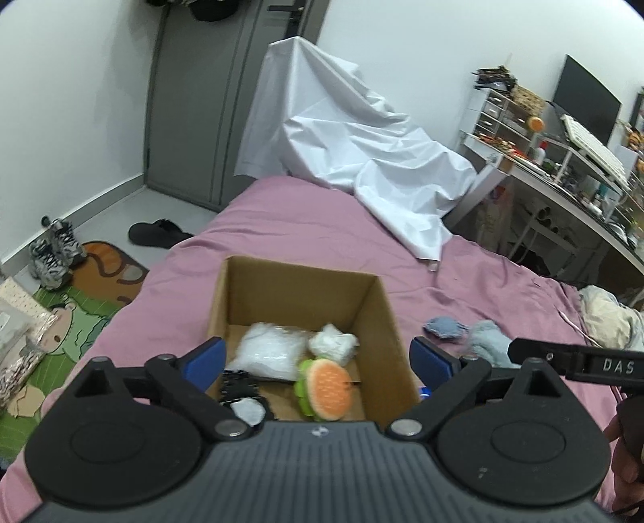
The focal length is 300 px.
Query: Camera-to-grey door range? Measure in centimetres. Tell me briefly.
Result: It's about 107.4 centimeters away.
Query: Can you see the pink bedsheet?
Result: yep
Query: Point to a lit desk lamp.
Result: The camera can't see the lit desk lamp from here.
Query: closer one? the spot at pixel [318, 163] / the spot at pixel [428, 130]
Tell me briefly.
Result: The nearer one is the spot at pixel [318, 163].
